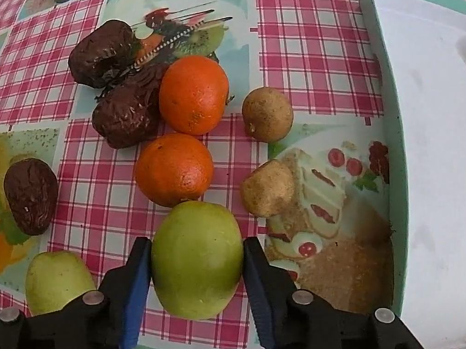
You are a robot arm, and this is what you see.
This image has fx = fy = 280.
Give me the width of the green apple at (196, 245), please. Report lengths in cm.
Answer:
About 3.4cm.
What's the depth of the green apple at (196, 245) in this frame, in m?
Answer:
About 0.100m.
